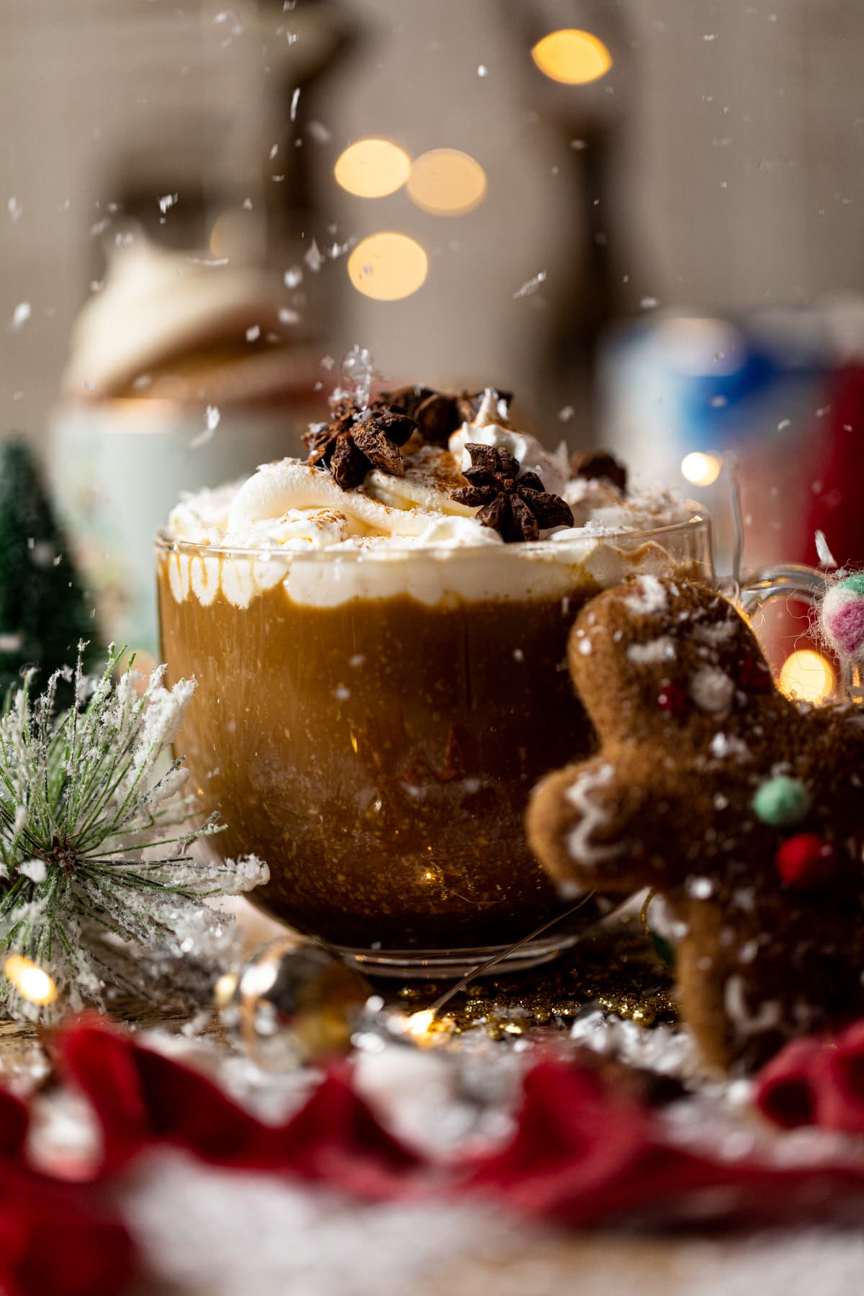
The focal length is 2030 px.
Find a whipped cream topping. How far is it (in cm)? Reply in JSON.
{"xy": [408, 521], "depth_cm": 35.2}
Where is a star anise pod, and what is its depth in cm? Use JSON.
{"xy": [438, 408], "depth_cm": 38.0}
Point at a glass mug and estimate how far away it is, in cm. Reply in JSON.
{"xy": [400, 729], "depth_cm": 33.9}
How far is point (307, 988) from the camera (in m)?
0.311
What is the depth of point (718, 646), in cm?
31.9
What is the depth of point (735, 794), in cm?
30.7
